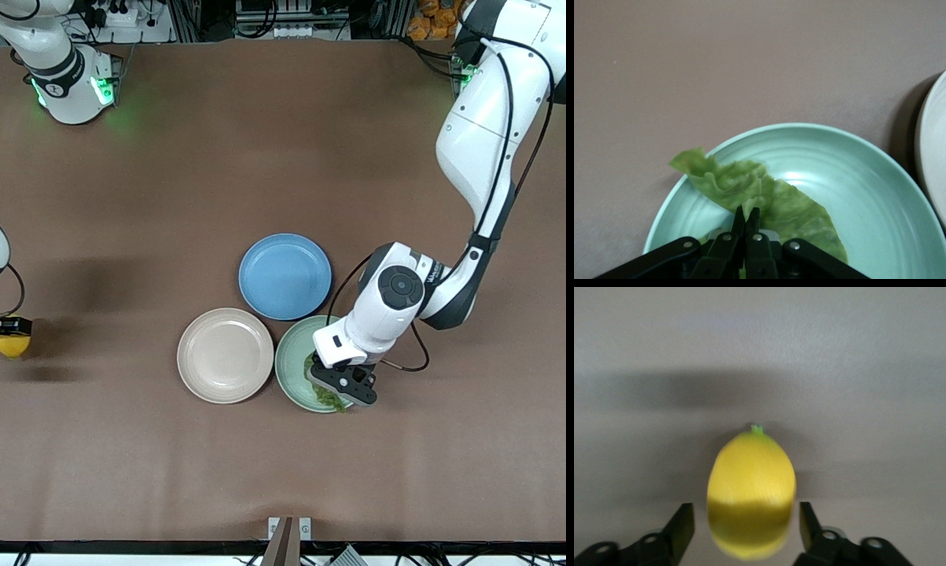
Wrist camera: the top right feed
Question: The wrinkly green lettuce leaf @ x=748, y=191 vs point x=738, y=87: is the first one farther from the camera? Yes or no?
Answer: No

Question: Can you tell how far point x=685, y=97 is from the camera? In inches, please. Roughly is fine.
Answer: 7 inches

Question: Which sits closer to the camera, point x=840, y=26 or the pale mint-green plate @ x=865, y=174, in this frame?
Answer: The pale mint-green plate @ x=865, y=174

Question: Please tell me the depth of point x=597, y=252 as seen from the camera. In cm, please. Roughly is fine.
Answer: 16 centimetres

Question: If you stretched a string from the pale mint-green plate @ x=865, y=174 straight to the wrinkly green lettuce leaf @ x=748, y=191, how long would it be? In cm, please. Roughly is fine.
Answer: 8 centimetres

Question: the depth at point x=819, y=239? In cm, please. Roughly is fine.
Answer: 15 centimetres

